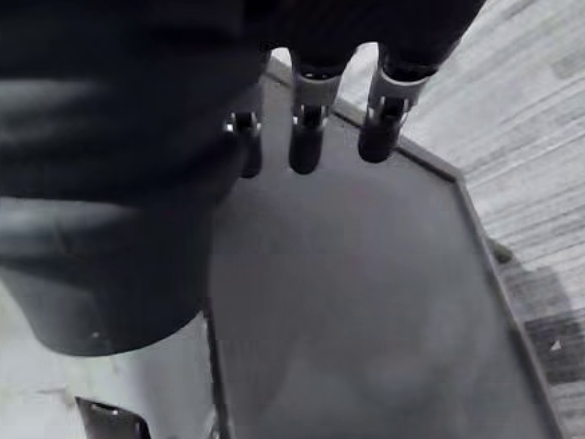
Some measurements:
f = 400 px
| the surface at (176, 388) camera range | 73 millimetres |
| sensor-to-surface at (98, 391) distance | 66 millimetres |
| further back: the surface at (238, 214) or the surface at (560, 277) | The surface at (560, 277) |
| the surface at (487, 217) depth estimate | 699 millimetres |
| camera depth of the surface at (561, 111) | 667 millimetres |
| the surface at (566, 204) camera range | 632 millimetres |
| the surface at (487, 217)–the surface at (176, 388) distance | 713 millimetres |
